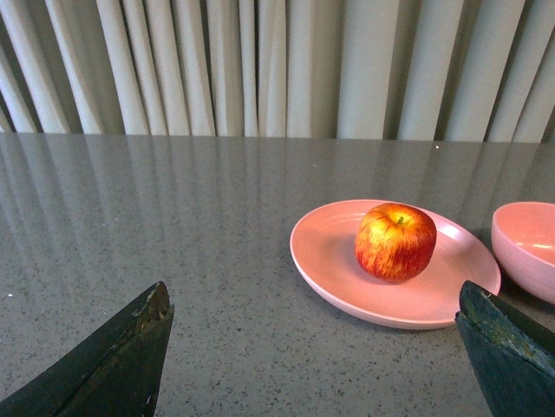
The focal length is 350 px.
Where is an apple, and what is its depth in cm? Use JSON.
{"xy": [395, 238], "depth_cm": 29.3}
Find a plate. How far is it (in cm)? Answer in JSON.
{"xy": [421, 303], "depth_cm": 30.4}
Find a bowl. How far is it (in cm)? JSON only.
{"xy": [523, 225], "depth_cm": 36.5}
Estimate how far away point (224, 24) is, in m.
0.61
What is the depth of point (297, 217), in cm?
44.0
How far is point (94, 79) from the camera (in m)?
0.69
